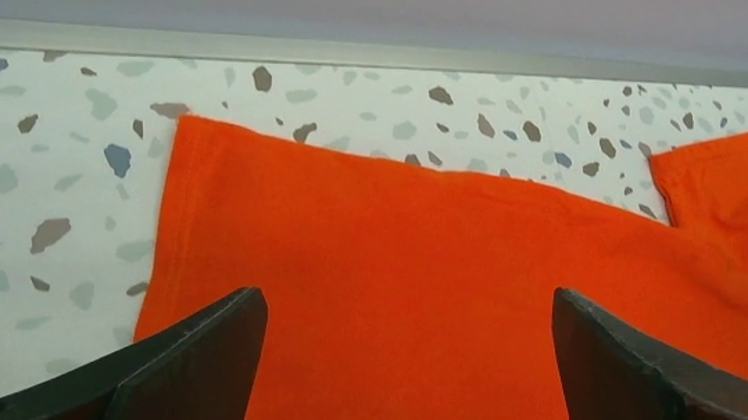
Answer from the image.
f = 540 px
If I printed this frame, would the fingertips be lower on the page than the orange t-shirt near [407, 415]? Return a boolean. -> False
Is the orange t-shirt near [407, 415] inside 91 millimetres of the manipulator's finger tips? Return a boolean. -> False
